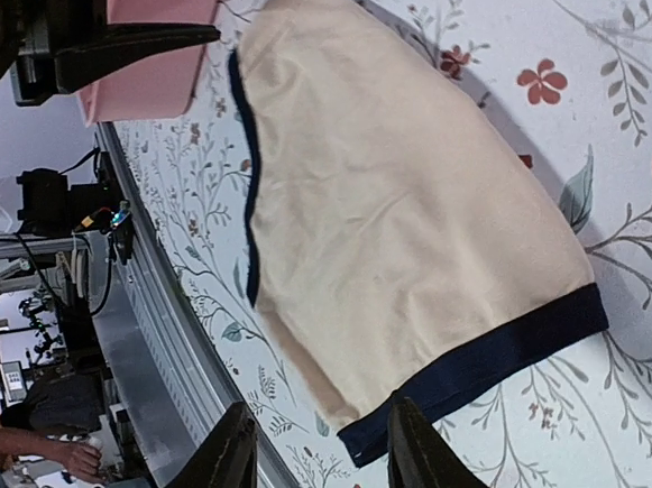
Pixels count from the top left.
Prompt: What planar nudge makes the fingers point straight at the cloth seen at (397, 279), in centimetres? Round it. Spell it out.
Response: right: three centimetres, then up: zero centimetres

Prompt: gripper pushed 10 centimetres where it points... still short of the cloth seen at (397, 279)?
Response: no

